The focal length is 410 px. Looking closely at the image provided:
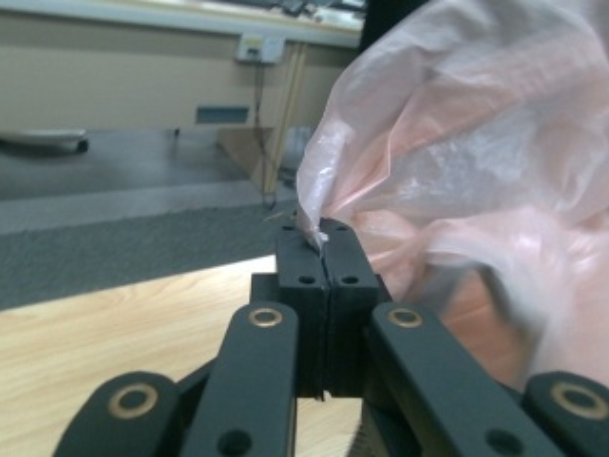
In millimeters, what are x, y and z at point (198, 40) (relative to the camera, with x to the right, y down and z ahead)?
(-348, -615, 1325)

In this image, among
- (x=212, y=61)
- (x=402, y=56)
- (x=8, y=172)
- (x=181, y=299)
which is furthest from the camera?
(x=8, y=172)

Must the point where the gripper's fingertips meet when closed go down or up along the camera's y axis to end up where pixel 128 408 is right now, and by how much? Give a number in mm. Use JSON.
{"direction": "down", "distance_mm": 17}

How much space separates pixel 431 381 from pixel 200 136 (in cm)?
230.7

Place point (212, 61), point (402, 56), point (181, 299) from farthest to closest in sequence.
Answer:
point (212, 61)
point (181, 299)
point (402, 56)

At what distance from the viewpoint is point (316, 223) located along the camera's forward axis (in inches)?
4.14

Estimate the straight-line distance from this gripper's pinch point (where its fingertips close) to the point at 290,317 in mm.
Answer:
42

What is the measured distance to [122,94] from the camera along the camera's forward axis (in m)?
1.30

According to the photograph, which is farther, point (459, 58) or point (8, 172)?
point (8, 172)

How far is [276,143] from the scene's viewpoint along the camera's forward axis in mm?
1738

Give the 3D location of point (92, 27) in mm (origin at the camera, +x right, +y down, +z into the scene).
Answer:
(-617, -584, 1145)

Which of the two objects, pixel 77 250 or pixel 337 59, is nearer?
pixel 77 250

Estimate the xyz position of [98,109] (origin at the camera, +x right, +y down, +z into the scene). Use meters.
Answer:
(-0.677, -0.390, 1.295)

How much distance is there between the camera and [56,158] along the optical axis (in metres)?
1.70

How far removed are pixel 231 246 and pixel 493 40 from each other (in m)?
1.41

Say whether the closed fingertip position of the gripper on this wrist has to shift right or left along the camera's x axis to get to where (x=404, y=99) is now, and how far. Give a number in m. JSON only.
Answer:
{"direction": "right", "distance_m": 0.033}

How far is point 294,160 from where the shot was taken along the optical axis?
2132mm

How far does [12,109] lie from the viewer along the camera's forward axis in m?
1.17

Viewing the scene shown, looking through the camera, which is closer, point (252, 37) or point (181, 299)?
point (181, 299)

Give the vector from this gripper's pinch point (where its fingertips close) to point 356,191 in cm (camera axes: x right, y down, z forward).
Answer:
(1.8, -2.0, 3.1)

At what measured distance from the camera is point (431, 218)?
157 mm

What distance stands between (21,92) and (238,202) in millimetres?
878

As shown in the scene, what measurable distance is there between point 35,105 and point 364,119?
4.572 ft

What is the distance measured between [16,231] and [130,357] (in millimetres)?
1227

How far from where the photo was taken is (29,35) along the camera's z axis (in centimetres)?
107.7

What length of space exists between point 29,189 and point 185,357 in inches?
58.09

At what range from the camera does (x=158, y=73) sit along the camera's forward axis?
132.4cm
